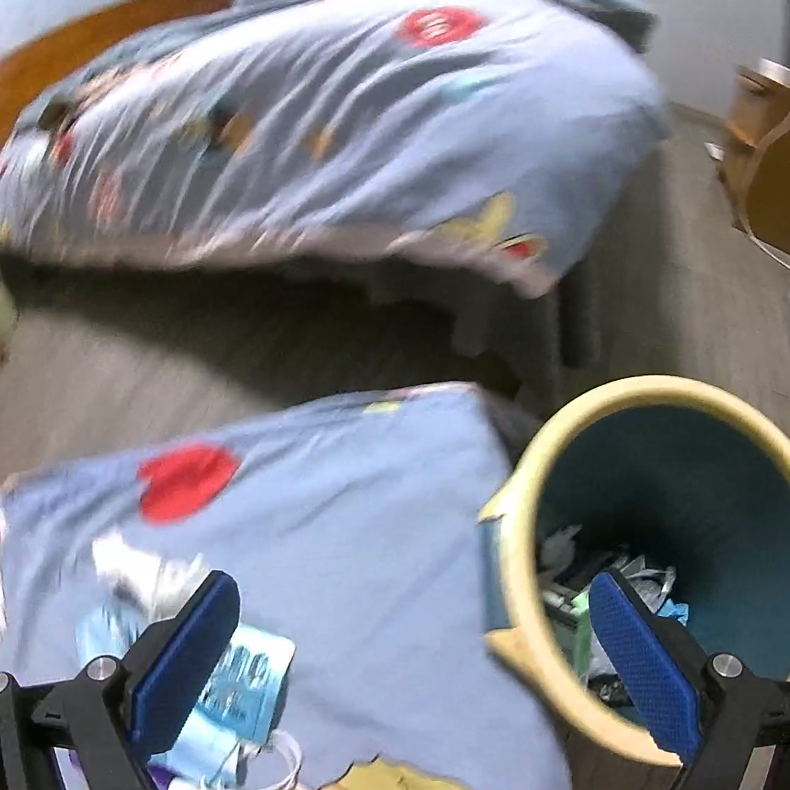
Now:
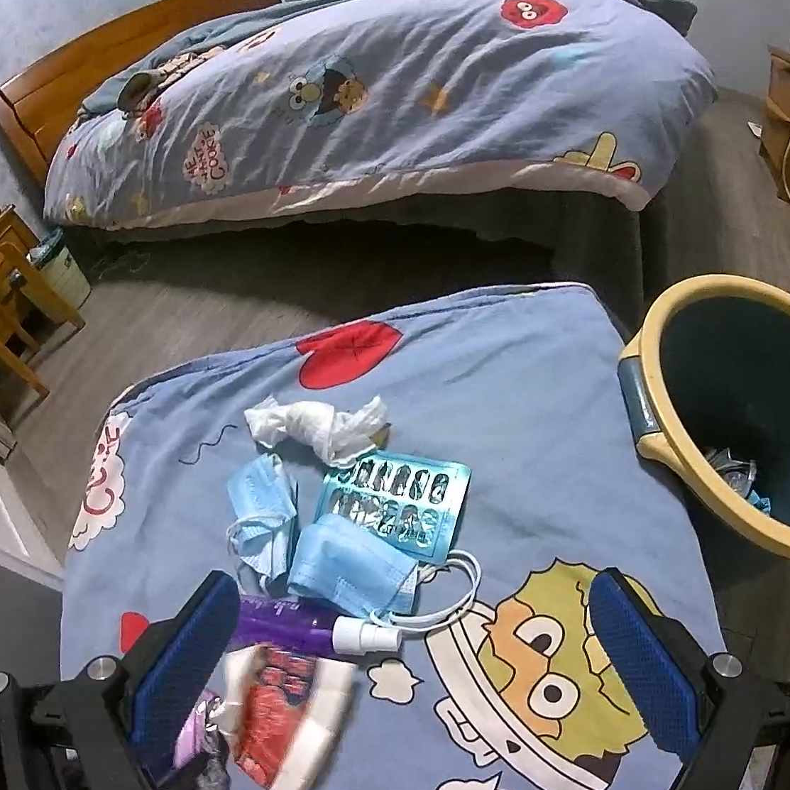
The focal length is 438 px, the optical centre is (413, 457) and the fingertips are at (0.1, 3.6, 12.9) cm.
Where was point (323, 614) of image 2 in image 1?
[159, 773]
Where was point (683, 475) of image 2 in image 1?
[531, 681]
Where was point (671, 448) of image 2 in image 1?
[521, 650]
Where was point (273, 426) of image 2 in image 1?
[110, 572]
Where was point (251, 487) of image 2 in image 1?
[90, 638]
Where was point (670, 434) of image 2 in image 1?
[523, 629]
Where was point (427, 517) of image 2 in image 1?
[247, 698]
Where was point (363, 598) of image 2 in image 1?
[192, 766]
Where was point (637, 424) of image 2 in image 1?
[488, 608]
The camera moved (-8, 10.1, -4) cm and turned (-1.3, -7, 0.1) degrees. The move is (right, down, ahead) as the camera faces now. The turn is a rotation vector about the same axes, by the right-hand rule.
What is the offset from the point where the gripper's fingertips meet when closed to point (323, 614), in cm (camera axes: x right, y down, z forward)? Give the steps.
Same point in image 1: (159, 773)
Lens distortion: too large to triangulate
Estimated depth ~ 24.5 cm
Right of the camera ~ -5.4 cm
Down from the camera ~ 9.3 cm
Offset = (right, down, depth) - fingertips = (-5.4, 9.3, 24.5) - (0.1, 3.6, 12.9) = (-5.5, 5.7, 11.6) cm
Between the fingers? no
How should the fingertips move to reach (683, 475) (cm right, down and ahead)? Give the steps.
Same point in image 1: (531, 681)
Lens distortion: too large to triangulate
Estimated depth ~ 23.5 cm
Right of the camera ~ 16.8 cm
Down from the camera ~ 1.1 cm
Offset = (right, down, depth) - fingertips = (16.8, 1.1, 23.5) - (0.1, 3.6, 12.9) = (16.7, -2.5, 10.6) cm
Between the fingers? no
